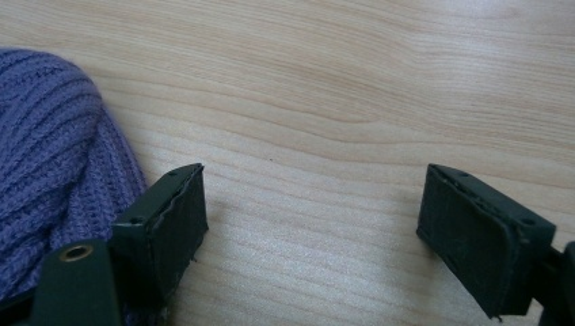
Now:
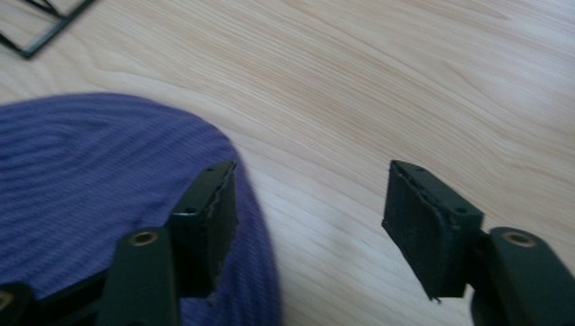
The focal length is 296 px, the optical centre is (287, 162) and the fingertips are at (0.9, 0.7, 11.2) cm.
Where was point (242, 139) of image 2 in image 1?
[110, 82]
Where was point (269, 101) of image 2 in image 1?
[145, 42]
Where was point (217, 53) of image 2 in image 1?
[83, 9]
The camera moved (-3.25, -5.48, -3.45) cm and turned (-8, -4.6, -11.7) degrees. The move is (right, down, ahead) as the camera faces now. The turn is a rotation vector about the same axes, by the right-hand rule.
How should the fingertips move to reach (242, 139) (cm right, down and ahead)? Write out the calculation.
In image 1: (110, 82)
Lens distortion: small
With the camera's turn undone = (110, 82) rotated by (8, 4.6, 11.7) degrees = (156, 7)
Shift in y = 7 − 139 = -132 px
Pixels from centre = 7 − 162 = -155 px
Depth = (focal length × move down − pixels from centre × move ahead) / shift = (296 × (-5.48) − (-155) × (-3.45)) / (-132) = (-1622.08 − 534.75) / (-132) = -2156.83 / (-132) = 16.3 cm
Right of the camera = (x − centre x) × depth / focal length = (242 − 287) × 16.3 / 296 = -2.5 cm
Down from the camera = (y − centre y) × depth / focal length = (139 − 162) × 16.3 / 296 = -1.3 cm
From the fingertips = (right, down, depth) − fingertips = (-2.5, -1.3, 16.3) − (0.9, 0.7, 11.2) = (-3.4, -2.0, 5.1) cm
Between the fingers? no
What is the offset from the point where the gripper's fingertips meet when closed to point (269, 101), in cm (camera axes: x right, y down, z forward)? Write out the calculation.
In image 1: (145, 42)
Lens distortion: small
With the camera's turn undone = (145, 42) rotated by (8, 4.6, 11.7) degrees = (196, -30)
Shift in y = -30 − 101 = -131 px
Pixels from centre = -30 − 162 = -192 px
Depth = (focal length × move down − pixels from centre × move ahead) / shift = (296 × (-5.48) − (-192) × (-3.45)) / (-131) = (-1622.08 − 662.4) / (-131) = -2284.48 / (-131) = 17.4 cm
Right of the camera = (x − centre x) × depth / focal length = (269 − 287) × 17.4 / 296 = -1.1 cm
Down from the camera = (y − centre y) × depth / focal length = (101 − 162) × 17.4 / 296 = -3.6 cm
From the fingertips = (right, down, depth) − fingertips = (-1.1, -3.6, 17.4) − (0.9, 0.7, 11.2) = (-2.0, -4.3, 6.2) cm
Between the fingers? no
